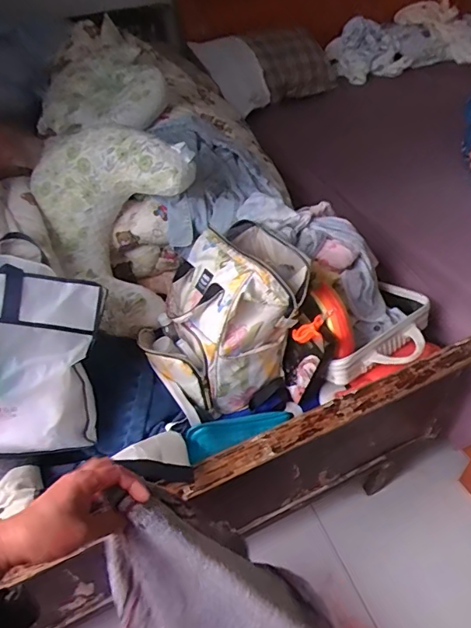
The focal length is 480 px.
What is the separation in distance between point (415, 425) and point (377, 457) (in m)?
0.13

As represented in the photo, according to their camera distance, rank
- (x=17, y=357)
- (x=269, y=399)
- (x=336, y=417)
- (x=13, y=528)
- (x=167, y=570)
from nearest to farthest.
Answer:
(x=13, y=528)
(x=167, y=570)
(x=17, y=357)
(x=336, y=417)
(x=269, y=399)

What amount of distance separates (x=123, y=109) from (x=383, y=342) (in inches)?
36.38

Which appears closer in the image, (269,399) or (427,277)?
(269,399)

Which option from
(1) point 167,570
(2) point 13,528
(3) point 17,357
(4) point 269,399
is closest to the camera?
(2) point 13,528

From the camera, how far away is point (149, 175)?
1082 mm

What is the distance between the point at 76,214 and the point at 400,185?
3.397 feet

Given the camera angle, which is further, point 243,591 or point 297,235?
point 297,235

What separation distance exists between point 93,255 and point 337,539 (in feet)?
3.52

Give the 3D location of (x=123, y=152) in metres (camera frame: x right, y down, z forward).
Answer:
(-0.254, -0.365, 1.078)

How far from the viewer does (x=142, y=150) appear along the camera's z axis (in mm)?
1065

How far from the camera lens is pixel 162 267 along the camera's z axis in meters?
1.33

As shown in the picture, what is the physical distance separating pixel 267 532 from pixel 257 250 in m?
0.85

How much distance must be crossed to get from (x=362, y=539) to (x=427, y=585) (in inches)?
7.93

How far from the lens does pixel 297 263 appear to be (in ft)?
3.37

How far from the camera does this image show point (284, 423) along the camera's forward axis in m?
0.93

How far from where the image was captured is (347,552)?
4.594 ft

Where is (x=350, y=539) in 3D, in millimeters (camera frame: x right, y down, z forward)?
(342, 670, 1411)

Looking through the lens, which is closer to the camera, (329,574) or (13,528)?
(13,528)

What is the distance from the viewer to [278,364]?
42.01 inches

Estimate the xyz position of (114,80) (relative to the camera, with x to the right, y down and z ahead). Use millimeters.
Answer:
(-364, -703, 1432)

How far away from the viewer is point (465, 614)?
1.28 m

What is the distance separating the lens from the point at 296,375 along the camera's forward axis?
1.05 metres
